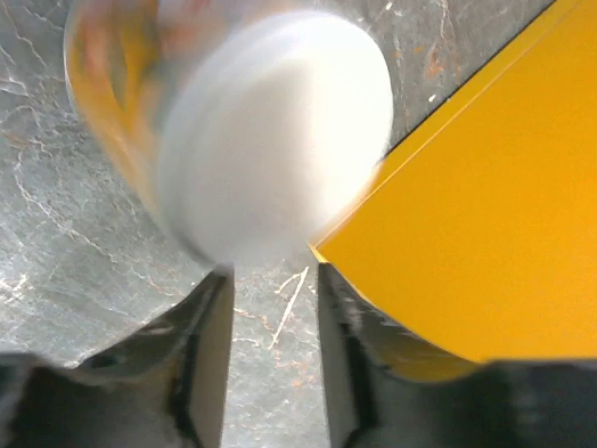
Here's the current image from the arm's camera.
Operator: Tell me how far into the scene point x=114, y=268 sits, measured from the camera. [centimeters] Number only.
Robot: 18.4
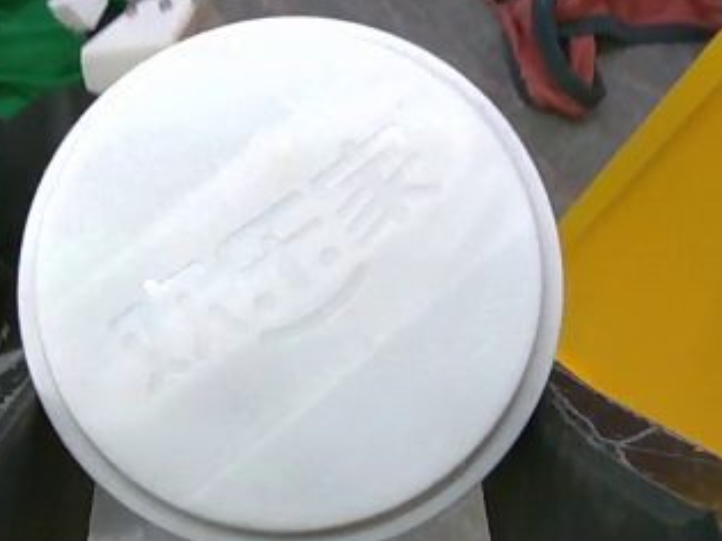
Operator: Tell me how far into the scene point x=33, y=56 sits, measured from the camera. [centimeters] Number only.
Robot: 55.7
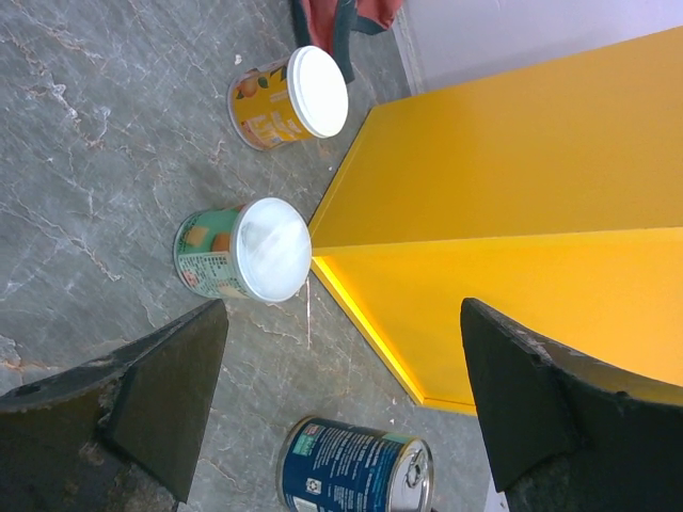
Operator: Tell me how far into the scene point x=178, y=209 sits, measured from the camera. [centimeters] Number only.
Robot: 28.9
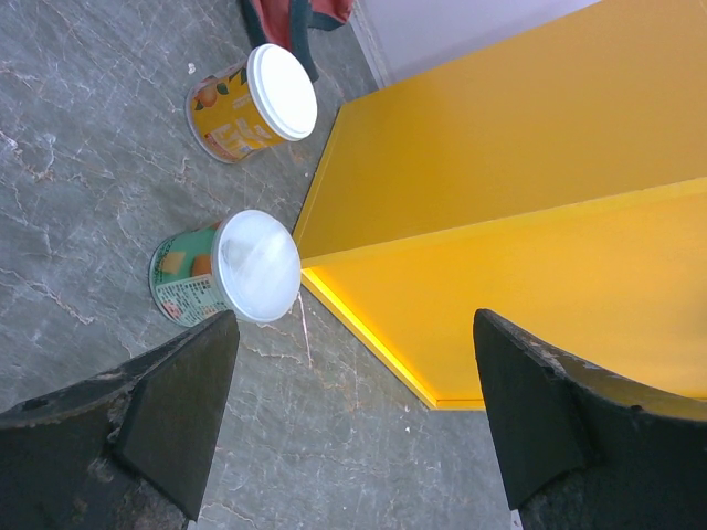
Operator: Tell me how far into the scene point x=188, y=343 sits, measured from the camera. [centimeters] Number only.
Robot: 11.2
